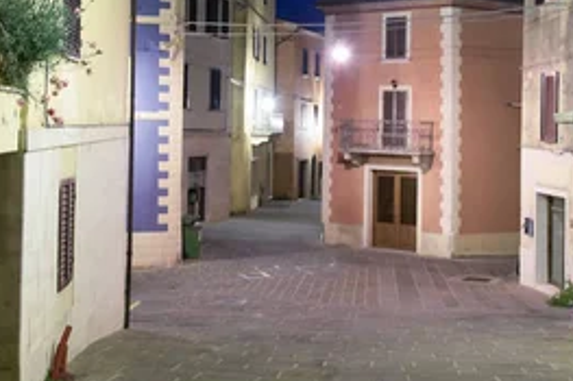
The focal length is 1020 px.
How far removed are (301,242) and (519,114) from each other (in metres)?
7.74

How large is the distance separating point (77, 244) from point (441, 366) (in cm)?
475

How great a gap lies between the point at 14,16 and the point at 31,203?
1.88 metres

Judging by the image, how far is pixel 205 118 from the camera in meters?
35.8

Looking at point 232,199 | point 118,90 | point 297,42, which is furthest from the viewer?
point 297,42

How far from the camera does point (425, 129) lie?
99.5 ft

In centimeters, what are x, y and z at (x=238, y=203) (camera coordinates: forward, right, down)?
(4165, -196, 54)

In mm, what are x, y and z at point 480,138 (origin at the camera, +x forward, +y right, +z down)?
(29990, 5736, -1545)

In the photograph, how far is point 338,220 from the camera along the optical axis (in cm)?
3203

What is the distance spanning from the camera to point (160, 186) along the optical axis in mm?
25606

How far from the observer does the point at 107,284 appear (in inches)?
565

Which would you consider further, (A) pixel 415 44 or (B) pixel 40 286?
(A) pixel 415 44

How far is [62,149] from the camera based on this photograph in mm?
11358

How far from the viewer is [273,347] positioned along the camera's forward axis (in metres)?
14.0

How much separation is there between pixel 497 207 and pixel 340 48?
23.1 ft

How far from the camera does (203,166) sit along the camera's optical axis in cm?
3618

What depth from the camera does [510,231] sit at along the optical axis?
99.8ft

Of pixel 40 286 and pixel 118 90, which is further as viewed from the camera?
pixel 118 90

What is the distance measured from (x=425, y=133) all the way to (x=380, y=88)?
7.76 ft

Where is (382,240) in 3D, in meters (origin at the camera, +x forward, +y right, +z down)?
(31.29, 2.96, 1.55)

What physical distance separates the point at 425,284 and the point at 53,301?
13393 millimetres

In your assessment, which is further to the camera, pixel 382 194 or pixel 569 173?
pixel 382 194

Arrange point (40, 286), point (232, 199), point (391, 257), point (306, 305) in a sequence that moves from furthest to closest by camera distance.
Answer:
point (232, 199) > point (391, 257) > point (306, 305) > point (40, 286)
